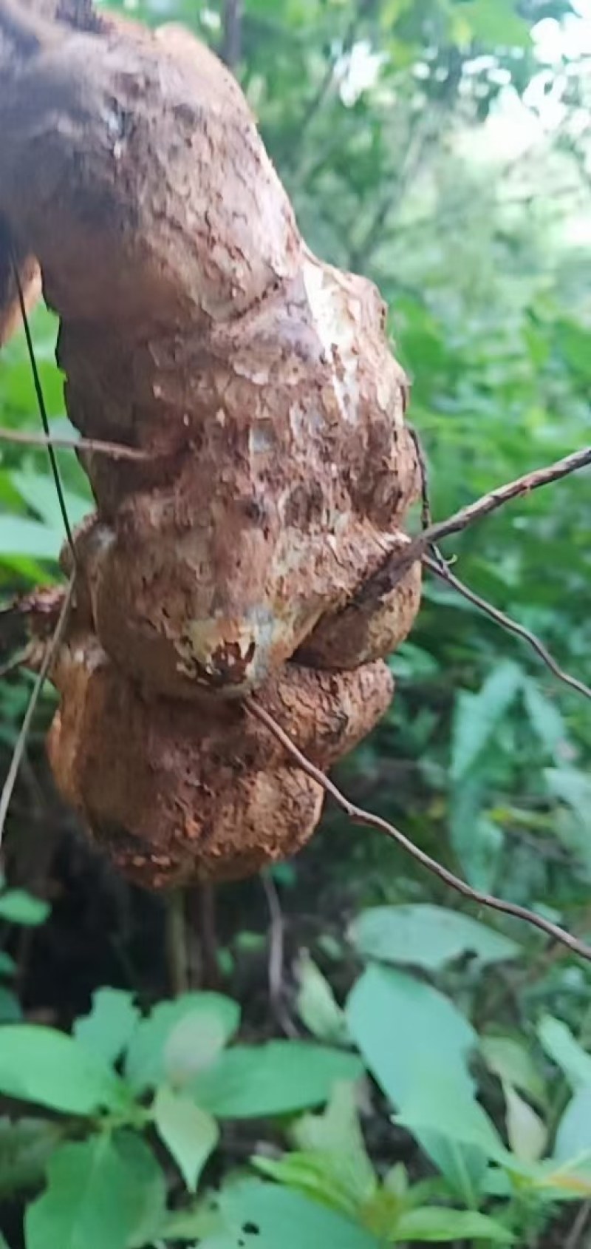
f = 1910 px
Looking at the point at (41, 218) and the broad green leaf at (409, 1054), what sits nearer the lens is the point at (41, 218).
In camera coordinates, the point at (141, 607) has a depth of 68.2 centimeters.
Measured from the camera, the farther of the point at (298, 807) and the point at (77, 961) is the point at (77, 961).
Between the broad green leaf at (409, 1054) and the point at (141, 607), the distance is 26.1 centimeters.
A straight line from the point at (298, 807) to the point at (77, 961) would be 51.2 centimeters long.
